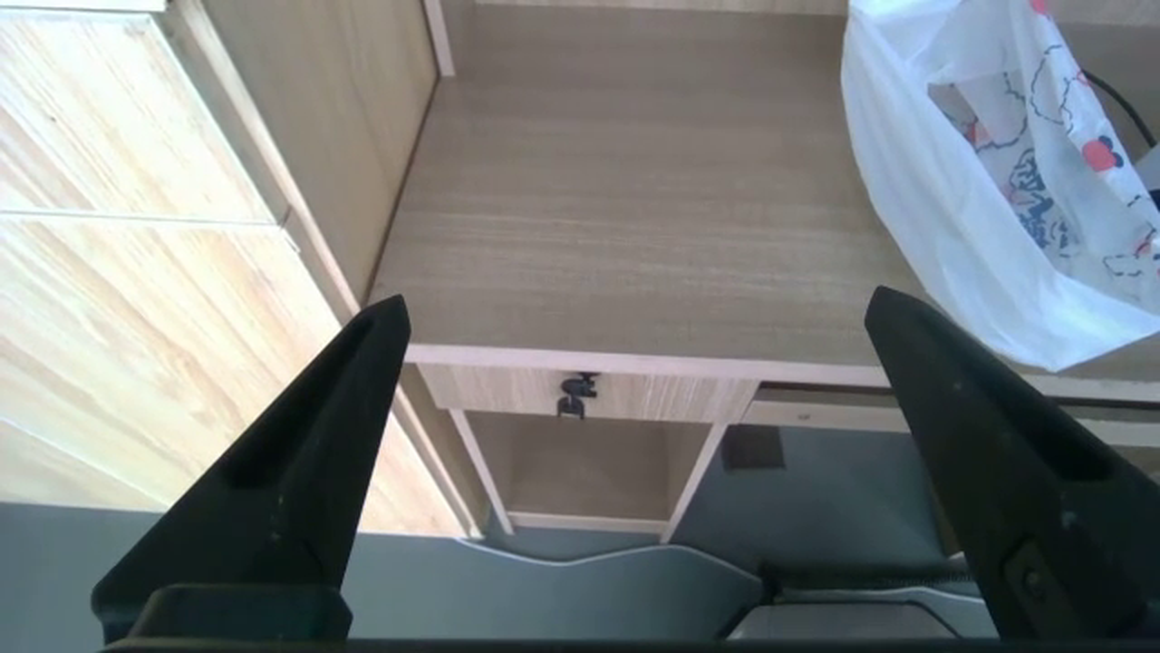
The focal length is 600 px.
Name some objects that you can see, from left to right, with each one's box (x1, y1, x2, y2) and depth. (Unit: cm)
light wood cabinet: [0, 0, 486, 537], 33.8 cm
light wood cabinet: [372, 0, 1160, 541], 49.6 cm
white plastic bag: [841, 0, 1160, 370], 53.3 cm

